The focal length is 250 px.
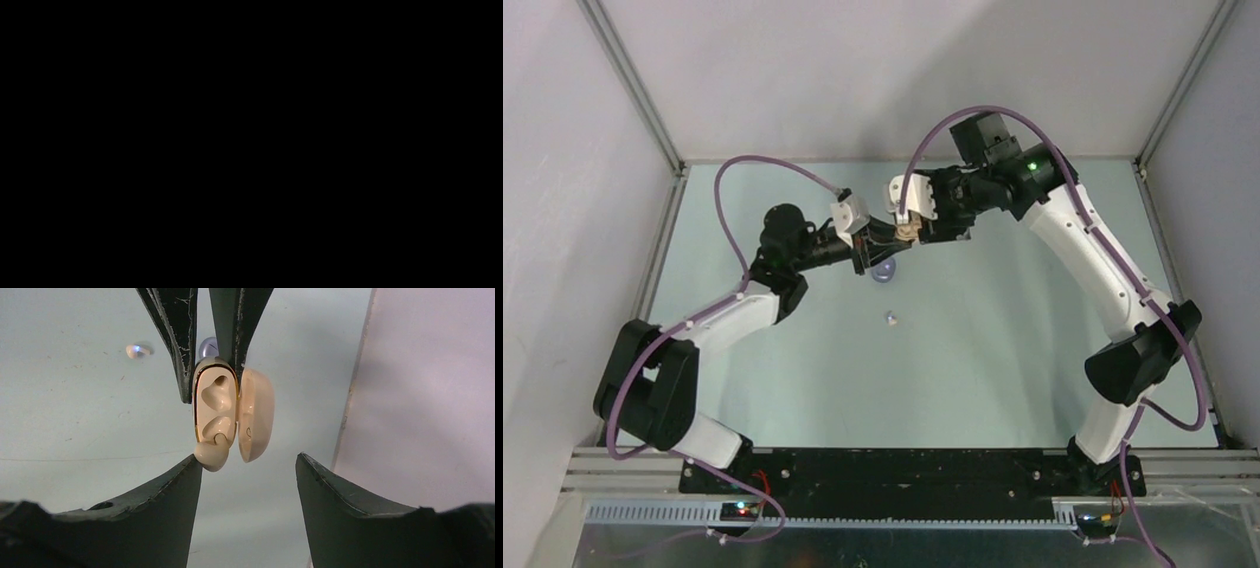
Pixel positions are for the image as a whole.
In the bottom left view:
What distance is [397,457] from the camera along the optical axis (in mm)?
496

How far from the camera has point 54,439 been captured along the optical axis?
0.332 meters

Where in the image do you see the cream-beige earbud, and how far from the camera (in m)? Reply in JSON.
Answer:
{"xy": [212, 454], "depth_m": 0.130}

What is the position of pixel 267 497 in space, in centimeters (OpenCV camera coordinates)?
(3.8, 14.4, 53.2)

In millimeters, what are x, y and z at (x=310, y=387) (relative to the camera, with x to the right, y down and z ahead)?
(125, -86, 519)

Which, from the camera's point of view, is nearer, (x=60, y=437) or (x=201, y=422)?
(x=201, y=422)

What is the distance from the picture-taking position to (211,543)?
1.603ft

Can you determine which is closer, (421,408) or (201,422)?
(201,422)

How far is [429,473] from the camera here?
1.462 feet

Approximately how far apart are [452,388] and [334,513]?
1.573 ft

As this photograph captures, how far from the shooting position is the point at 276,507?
0.550 m

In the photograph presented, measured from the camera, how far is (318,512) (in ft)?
0.328

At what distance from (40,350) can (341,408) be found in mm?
543

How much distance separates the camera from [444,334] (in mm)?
439

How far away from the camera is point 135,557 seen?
6.6 centimetres

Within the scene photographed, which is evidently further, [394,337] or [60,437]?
[394,337]

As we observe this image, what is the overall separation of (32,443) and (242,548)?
0.412 meters

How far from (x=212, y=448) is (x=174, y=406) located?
0.942 ft
